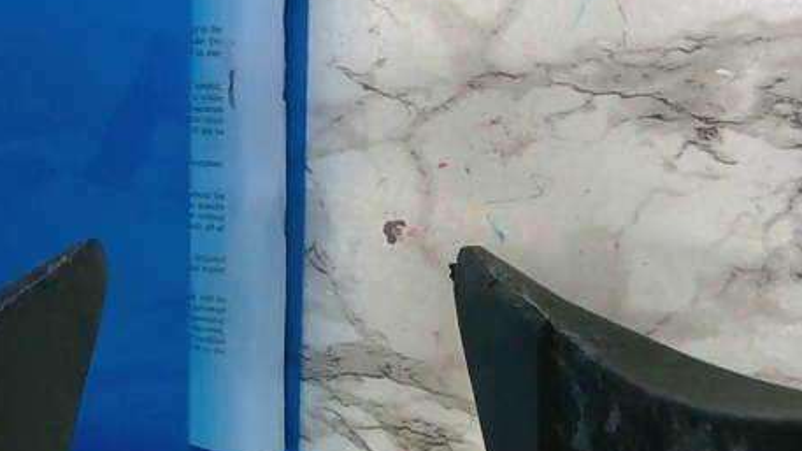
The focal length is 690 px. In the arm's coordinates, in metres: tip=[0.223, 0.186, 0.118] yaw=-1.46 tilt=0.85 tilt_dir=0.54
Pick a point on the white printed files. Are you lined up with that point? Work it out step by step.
White printed files: pixel (241, 99)
Where the gripper would land, going straight down: (416, 194)
Offset right in the picture ≈ -0.067 m
Offset up in the picture ≈ 0.035 m
Picture right, in the arm's axes = (cos(yaw), sin(yaw)) = (cos(-1.46), sin(-1.46)) = (0.111, -0.994)
Picture up, in the arm's axes = (-sin(yaw), cos(yaw)) = (0.994, 0.111)
Move = offset right × picture right + offset up × picture up = -0.067 × (0.111, -0.994) + 0.035 × (0.994, 0.111) = (0.027, 0.070) m
New position = tip + move = (0.223, 0.186) + (0.027, 0.070) = (0.250, 0.256) m
Distance to move = √(0.027² + 0.070²) = 0.075 m
Lined up (within 0.02 m)? 0.075 ≥ 0.02, so no
